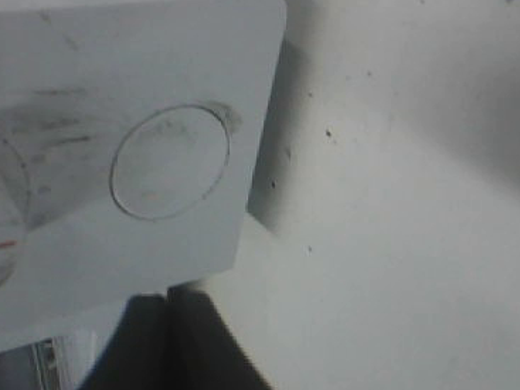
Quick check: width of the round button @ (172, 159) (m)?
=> approximately 0.035 m
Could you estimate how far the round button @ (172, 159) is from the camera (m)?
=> approximately 0.185 m
